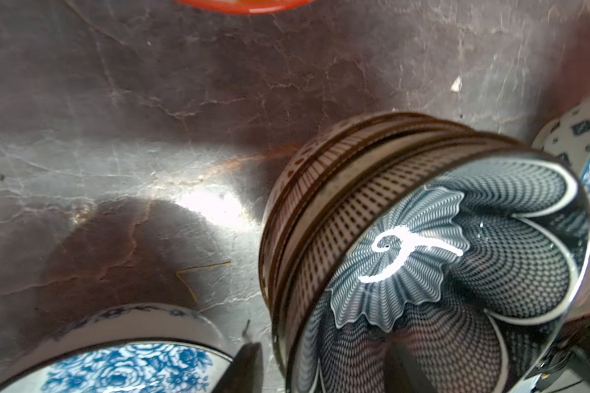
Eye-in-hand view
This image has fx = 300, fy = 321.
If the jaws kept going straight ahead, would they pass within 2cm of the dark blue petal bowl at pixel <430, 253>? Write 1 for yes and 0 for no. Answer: 0
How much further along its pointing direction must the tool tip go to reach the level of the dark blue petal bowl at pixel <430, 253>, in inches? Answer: 1.9in
